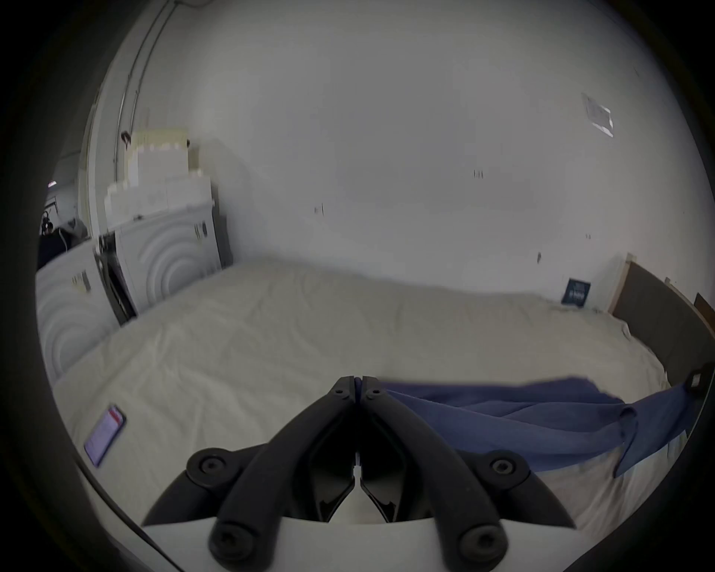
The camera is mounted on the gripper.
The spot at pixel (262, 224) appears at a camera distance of 99.2 cm.
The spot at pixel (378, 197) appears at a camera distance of 78.5 cm.
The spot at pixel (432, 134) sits 62.1 cm from the camera.
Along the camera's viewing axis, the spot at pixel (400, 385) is 36.5 cm out.
